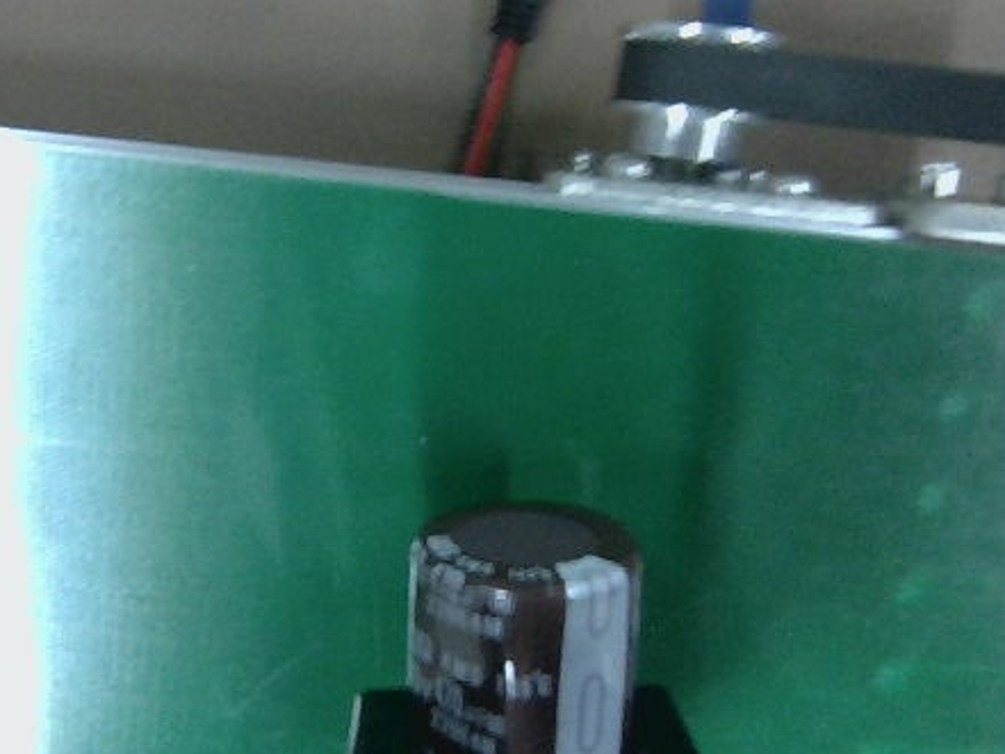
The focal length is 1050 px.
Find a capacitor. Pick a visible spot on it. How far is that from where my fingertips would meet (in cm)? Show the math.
Where the fingertips would meet: pixel (513, 751), depth ≈ 16.0 cm
Capacitor: pixel (523, 591), depth ≈ 13.0 cm
Ahead = object depth - fingertip depth = 13.0 - 16.0 = -3.0 cm
Right of the fingertips ≈ -0.1 cm
Down from the fingertips ≈ -3.1 cm
Total distance = sqrt(ahead^2 + right^2 + down^2) = sqrt((-3.0)^2 + (-0.1)^2 + (-3.1)^2) = 4.3 cm
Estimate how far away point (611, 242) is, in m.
0.15
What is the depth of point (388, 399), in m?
0.16
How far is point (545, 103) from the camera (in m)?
0.21
